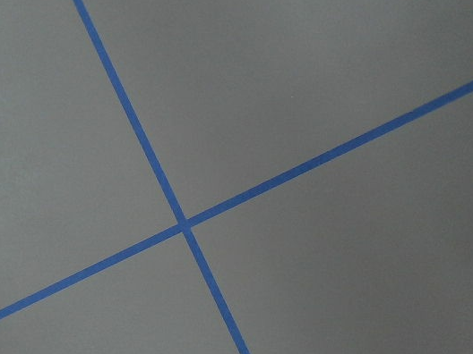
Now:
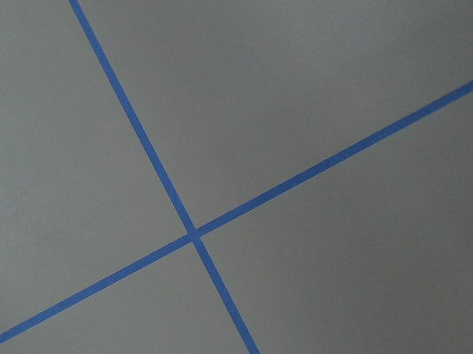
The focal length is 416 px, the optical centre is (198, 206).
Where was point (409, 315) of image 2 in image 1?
[394, 313]
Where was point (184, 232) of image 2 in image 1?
[175, 222]
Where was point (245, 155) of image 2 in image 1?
[239, 147]
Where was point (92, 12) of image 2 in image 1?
out of view
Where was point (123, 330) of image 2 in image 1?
[110, 317]
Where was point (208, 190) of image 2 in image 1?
[200, 181]
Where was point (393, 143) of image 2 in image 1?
[389, 141]
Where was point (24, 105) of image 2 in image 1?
[15, 84]
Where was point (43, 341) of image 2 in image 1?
[30, 324]
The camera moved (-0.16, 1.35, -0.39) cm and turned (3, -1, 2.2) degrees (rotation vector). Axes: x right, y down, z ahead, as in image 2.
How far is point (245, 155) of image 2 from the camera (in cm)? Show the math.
In image 1: (239, 147)
Lens distortion: small
Without the rotation = (239, 147) rotated by (-3, 1, -2.2) degrees = (244, 167)
Disparity in y = 167 - 155 = 12 px
Pixels from centre = 167 - 206 = -39 px
Depth = (focal length * move down - pixels from centre * move ahead) / disparity = (416 * 1.35 - (-39) * (-0.39)) / 12 = (561.6 - 15.21) / 12 = 546.39 / 12 = 45.5 cm
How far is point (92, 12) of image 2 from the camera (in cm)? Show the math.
In image 1: out of view, so can't triangulate
Estimated depth: about 50.6 cm
